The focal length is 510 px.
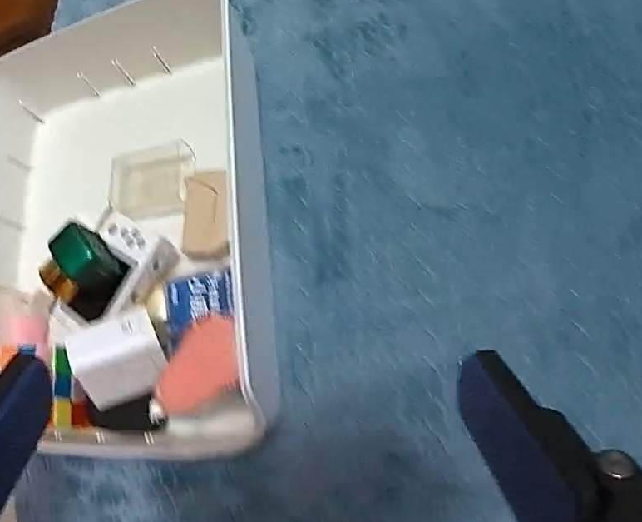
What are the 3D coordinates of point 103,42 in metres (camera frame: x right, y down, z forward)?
(-0.176, -0.178, 0.366)

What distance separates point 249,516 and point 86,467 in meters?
0.131

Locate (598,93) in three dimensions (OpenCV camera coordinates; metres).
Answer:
(0.211, -0.117, 0.329)

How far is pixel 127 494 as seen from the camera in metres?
0.321

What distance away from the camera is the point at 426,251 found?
329 mm

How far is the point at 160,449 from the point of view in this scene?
0.837ft

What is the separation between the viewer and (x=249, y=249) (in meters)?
0.290

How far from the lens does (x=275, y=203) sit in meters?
0.361

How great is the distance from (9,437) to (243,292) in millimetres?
180

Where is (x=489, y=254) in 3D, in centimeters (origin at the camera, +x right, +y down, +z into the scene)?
(10.9, -0.3, 31.9)

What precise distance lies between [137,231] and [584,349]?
0.993ft

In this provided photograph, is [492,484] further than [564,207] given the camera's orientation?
No

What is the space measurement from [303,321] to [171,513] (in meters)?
0.162

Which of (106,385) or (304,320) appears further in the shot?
(304,320)

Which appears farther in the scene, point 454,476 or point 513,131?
point 513,131

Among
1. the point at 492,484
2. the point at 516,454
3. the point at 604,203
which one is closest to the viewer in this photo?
the point at 516,454

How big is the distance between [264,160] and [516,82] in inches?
7.82

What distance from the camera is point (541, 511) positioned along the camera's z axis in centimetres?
7.9

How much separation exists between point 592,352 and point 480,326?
77mm

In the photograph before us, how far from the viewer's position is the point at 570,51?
0.343m

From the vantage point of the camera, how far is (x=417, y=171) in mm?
345

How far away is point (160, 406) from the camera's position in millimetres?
284

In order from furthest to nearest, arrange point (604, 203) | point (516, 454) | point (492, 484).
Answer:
1. point (604, 203)
2. point (492, 484)
3. point (516, 454)
